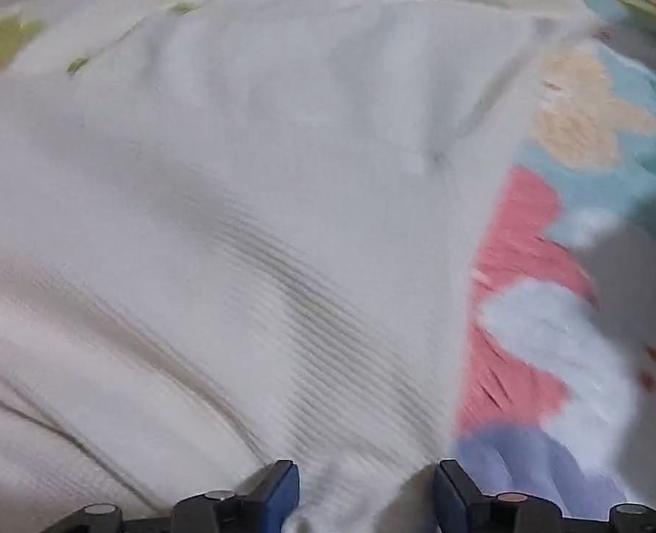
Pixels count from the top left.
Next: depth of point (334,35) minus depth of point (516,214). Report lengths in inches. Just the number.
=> 4.0
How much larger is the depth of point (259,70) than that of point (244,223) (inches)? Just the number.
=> 4.5
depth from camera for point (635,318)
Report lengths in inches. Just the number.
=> 7.5
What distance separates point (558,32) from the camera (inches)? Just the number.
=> 15.4
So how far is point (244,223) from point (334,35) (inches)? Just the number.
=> 8.0
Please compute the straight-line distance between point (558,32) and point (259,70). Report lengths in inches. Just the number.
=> 10.0
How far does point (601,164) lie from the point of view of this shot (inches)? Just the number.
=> 10.2
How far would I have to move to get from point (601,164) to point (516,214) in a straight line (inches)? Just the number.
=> 3.0
